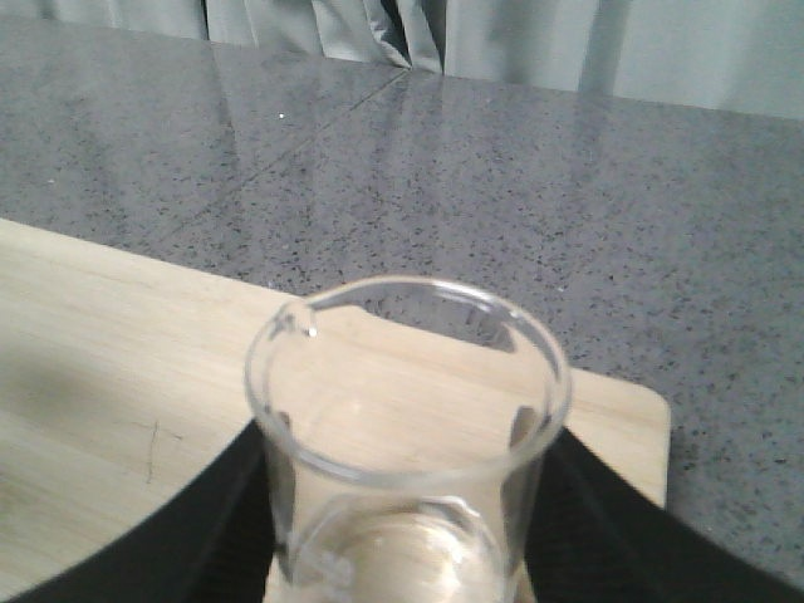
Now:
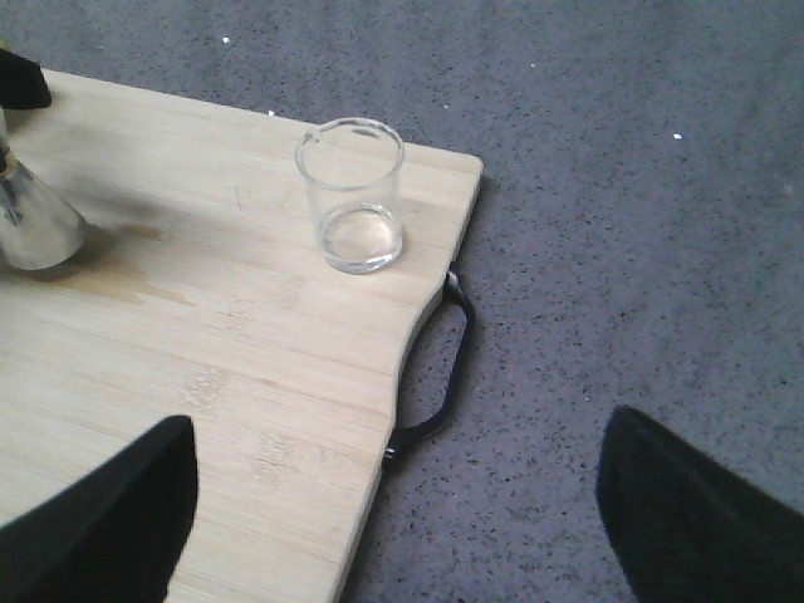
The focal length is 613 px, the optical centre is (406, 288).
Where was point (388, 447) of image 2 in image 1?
out of view
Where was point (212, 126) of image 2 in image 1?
[156, 300]
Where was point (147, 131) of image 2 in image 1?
[38, 303]
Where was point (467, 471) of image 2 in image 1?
out of view
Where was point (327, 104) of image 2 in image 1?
[364, 275]
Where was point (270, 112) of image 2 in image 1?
[269, 283]
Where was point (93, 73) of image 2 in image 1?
[21, 213]
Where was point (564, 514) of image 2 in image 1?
out of view
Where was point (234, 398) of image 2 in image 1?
out of view
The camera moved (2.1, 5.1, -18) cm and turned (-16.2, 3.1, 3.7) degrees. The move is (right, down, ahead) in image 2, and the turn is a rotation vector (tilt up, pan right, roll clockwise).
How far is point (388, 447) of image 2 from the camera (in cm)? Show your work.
Match in image 1: out of view, so can't triangulate
Depth ≈ 25.3 cm
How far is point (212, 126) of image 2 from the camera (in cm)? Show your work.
Match in image 1: (156, 300)
Lens distortion: small
Without the rotation = (156, 300) rotated by (16.2, -3.1, -3.7) degrees = (103, 140)
Disparity in x = 103 − 212 = -109 px
Pixels from centre = 103 − 406 = -303 px
Depth = (focal length × move right − pixels from centre × move ahead) ÷ disparity = (613 × 2.1 − (-303) × (-18)) ÷ (-109) = (1287.3 − 5454) ÷ (-109) = -4166.7 ÷ (-109) = 38.2 cm
